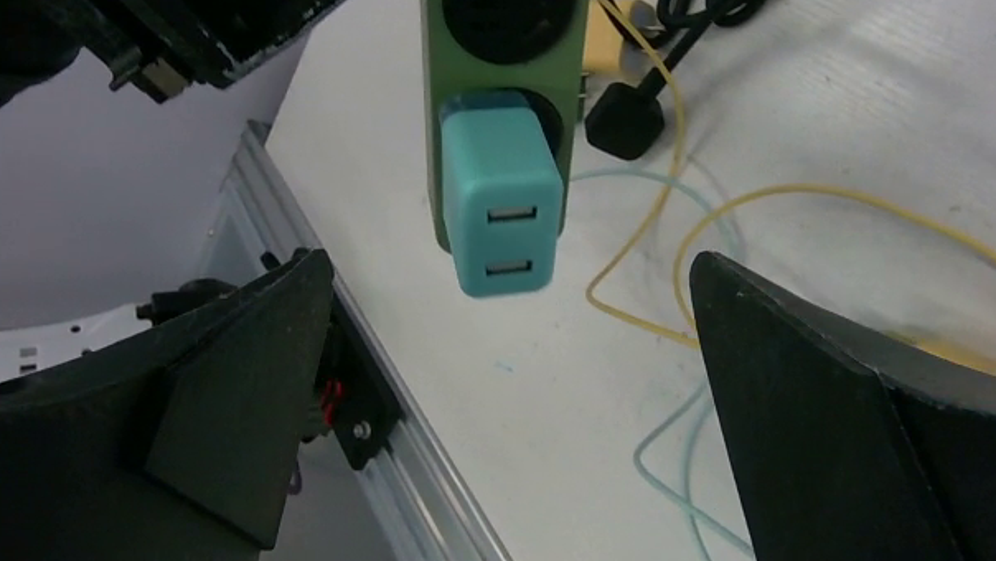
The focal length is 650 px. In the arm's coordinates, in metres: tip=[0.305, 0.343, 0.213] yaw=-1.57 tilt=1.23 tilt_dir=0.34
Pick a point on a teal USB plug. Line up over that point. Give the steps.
Teal USB plug: at (500, 205)
Going straight down, the gripper lands at: (819, 300)
Gap right in the picture ≈ -0.002 m
Gap up in the picture ≈ 0.015 m
Picture right, in the arm's axes = (cos(yaw), sin(yaw)) = (cos(-1.57), sin(-1.57)) = (0.001, -1.000)
Picture up, in the arm's axes = (-sin(yaw), cos(yaw)) = (1.000, 0.001)
Move = gap right × picture right + gap up × picture up = -0.002 × (0.001, -1.000) + 0.015 × (1.000, 0.001) = (0.015, 0.002) m
Goal = tip + move = (0.305, 0.343) + (0.015, 0.002) = (0.320, 0.345) m
Length of the move = √(0.015² + 0.002²) = 0.015 m
Lined up before moving (within 0.02 m)? 0.015 < 0.02, so yes
